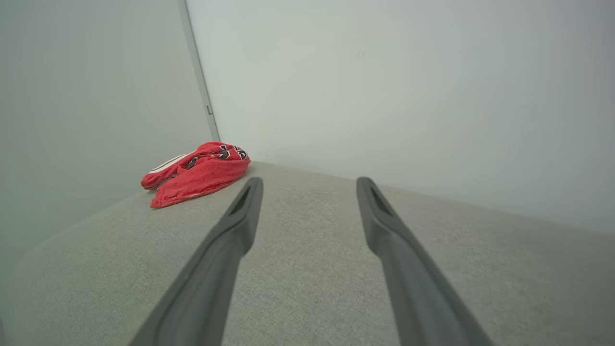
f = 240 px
The camera sees point (481, 220) at a depth of 340 mm.
Going straight from point (85, 53) to point (481, 220) covers 999 mm.
Point (85, 53) lies at roughly 616 mm from the camera.
The camera is separated from point (88, 77) by 632 mm.
In camera coordinates, point (264, 38) has a depth of 701 mm.
Measured point to point, point (264, 38) and point (499, 258) are 753 mm apart.
